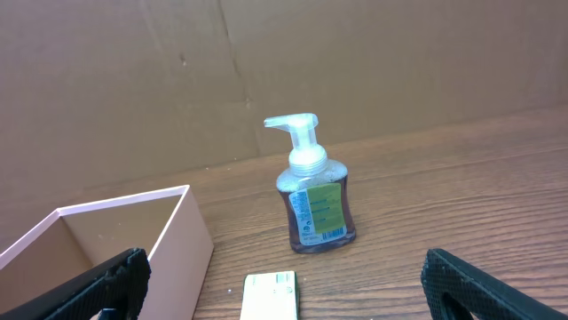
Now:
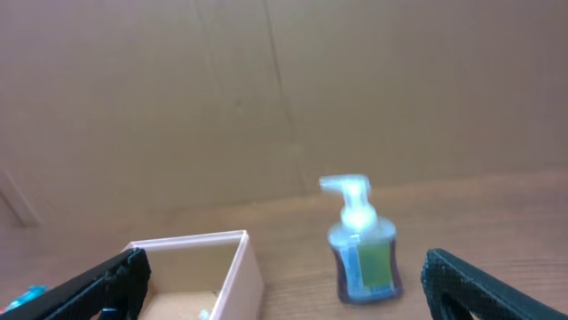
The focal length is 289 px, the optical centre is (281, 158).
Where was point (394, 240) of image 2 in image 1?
[345, 181]
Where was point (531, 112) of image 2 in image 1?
[478, 61]
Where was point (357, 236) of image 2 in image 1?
[306, 180]
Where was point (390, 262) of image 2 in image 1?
[342, 205]
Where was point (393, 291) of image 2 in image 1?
[347, 236]
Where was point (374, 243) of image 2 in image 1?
[325, 186]
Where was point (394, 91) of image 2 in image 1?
[347, 39]
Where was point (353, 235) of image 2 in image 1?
[303, 178]
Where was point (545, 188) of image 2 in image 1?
[489, 135]
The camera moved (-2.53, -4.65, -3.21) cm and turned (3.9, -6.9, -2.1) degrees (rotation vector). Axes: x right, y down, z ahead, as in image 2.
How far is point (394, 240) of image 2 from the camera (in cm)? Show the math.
In image 1: (345, 181)
Lens distortion: small
Without the rotation = (345, 181) rotated by (-3.9, 6.9, 2.1) degrees = (382, 205)
Shift in y = 205 - 240 = -35 px
Pixels from centre = 205 - 158 = 47 px
Depth = (focal length * move down - pixels from centre * move ahead) / shift = (289 * (-4.65) - 47 * (-3.21)) / (-35) = (-1343.85 - (-150.87)) / (-35) = -1192.98 / (-35) = 34.1 cm
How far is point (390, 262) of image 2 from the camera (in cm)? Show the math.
In image 1: (342, 205)
Lens distortion: small
Without the rotation = (342, 205) rotated by (-3.9, 6.9, 2.1) degrees = (378, 230)
Shift in y = 230 - 262 = -32 px
Pixels from centre = 230 - 158 = 72 px
Depth = (focal length * move down - pixels from centre * move ahead) / shift = (289 * (-4.65) - 72 * (-3.21)) / (-32) = (-1343.85 - (-231.12)) / (-32) = -1112.73 / (-32) = 34.8 cm
